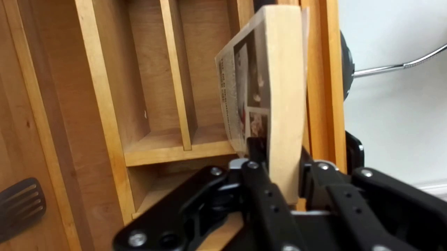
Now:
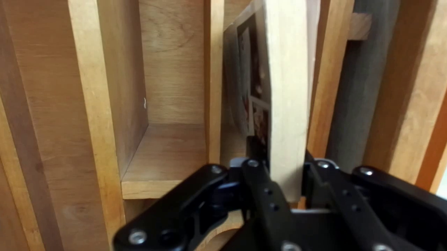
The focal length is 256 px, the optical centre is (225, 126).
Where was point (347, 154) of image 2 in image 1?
hidden
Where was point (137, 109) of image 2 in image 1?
[137, 114]
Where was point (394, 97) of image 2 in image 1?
hidden
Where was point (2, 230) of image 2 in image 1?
[48, 220]
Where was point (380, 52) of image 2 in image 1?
hidden
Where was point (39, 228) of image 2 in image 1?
[74, 223]
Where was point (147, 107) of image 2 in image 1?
[148, 117]
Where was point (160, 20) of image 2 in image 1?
[150, 54]
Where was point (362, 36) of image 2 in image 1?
hidden
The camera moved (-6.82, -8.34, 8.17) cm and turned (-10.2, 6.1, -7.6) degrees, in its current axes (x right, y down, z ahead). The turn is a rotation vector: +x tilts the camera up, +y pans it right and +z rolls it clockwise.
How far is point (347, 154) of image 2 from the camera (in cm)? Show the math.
Match in image 1: hidden, so can't triangulate
Depth ≈ 23.4 cm
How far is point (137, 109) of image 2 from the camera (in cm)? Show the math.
Match in image 1: (137, 114)
Lens distortion: small
Without the rotation = (137, 114) rotated by (10.2, -6.1, 7.6) degrees = (108, 51)
Shift in y = 51 - 109 = -58 px
Pixels from centre = 51 - 126 = -75 px
Depth = (focal length · move down - pixels from centre · move ahead) / shift = (256 · (-8.34) - (-75) · 8.17) / (-58) = (-2135.04 - (-612.75)) / (-58) = -1522.29 / (-58) = 26.2 cm
